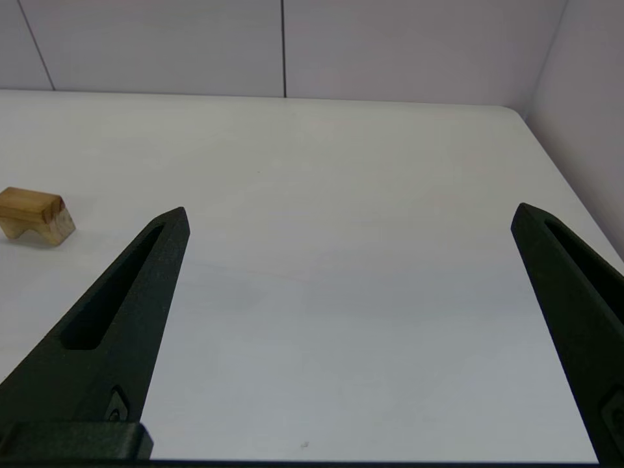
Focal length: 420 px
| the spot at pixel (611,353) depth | 79 mm |
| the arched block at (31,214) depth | 390 mm |
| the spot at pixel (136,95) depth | 713 mm |
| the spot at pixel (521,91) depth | 657 mm |
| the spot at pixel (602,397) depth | 81 mm |
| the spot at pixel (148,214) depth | 456 mm |
